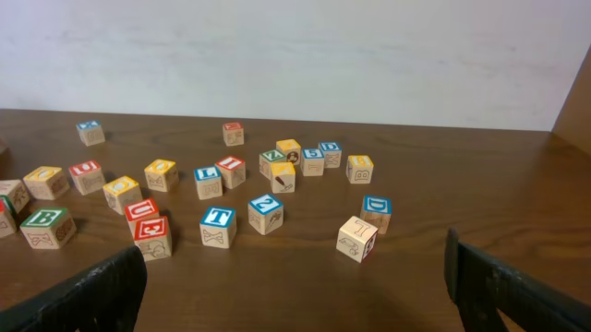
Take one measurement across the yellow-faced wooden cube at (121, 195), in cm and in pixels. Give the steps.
Physical size ≈ 3.9 cm
Opposite edges: (108, 202), (138, 187)
Size in the image = sqrt((138 - 108)^2 + (202 - 187)^2) = 34 px
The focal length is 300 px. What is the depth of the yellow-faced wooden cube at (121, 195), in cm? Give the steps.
Depth = focal length * physical size / size in the image = 300 * 3.9 / 34 = 34.4 cm
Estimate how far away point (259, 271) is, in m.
0.297
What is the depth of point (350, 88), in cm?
59.3
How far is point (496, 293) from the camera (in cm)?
7.5
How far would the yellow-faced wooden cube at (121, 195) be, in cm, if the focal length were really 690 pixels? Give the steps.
Depth = focal length * physical size / size in the image = 690 * 3.9 / 34 = 79.1 cm
